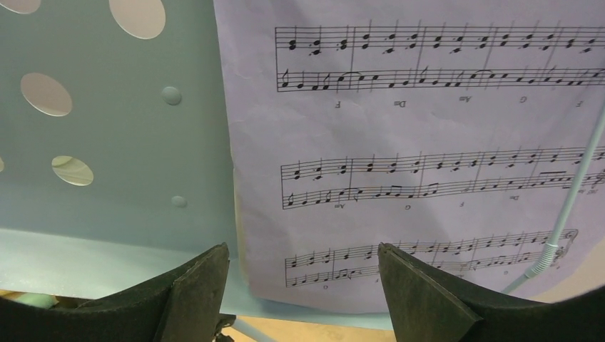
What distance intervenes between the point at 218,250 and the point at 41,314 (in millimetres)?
84

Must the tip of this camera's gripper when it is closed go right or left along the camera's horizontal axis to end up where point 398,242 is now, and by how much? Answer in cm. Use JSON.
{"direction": "right", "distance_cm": 4.9}

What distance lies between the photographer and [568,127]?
13.6cm

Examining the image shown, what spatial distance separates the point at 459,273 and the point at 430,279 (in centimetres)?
10.3

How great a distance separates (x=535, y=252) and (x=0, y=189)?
300mm

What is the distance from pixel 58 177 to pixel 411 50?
18.1 centimetres

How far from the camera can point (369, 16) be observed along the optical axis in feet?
0.34

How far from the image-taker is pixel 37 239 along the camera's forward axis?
0.18 metres

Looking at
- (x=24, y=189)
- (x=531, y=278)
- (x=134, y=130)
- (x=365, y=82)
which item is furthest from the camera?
(x=531, y=278)

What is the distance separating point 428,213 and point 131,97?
14.5cm

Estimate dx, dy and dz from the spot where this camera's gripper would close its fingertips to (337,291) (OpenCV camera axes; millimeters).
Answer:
(19, 29, 26)

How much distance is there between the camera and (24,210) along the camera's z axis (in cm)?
17.5

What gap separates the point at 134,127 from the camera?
0.14 m

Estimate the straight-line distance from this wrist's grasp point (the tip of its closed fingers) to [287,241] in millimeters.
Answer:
9

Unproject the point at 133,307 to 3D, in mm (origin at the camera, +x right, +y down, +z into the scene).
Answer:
(-38, 29, 66)

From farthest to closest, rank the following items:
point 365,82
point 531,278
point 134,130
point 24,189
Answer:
point 531,278
point 24,189
point 134,130
point 365,82

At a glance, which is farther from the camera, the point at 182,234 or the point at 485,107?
the point at 182,234

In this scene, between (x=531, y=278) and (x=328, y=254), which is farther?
(x=531, y=278)

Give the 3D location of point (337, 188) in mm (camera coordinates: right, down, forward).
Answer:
(13, 6, 137)

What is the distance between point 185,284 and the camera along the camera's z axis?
9.0cm

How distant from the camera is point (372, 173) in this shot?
135 millimetres

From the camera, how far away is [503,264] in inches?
6.95

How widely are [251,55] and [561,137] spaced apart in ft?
0.46

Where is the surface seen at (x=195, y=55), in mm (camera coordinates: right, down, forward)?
(-44, -47, 120)

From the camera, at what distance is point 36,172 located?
0.16 m

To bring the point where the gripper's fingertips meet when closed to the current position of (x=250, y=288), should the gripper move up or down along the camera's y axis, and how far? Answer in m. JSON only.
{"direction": "down", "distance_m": 0.025}

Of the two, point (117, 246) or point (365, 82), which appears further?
point (117, 246)
